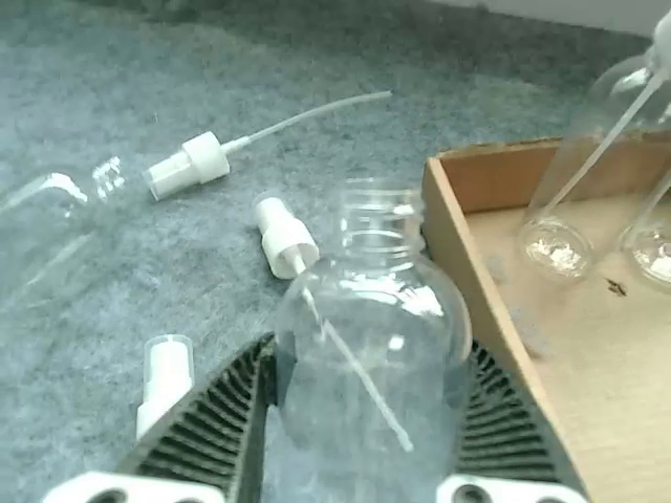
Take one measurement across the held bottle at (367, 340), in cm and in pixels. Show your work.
True size ≈ 4.8 cm
Endpoints: (275, 340), (471, 340)
Apparent size = 471 - 275 = 196 px
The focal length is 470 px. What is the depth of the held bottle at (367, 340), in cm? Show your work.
Distance from the camera = focal length × true size / apparent size = 470 × 4.8 / 196 = 11.5 cm
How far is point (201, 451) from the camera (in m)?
0.08
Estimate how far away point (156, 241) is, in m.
0.23
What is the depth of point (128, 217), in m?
0.24
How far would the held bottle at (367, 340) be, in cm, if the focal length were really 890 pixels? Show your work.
Distance from the camera = focal length × true size / apparent size = 890 × 4.8 / 196 = 21.8 cm
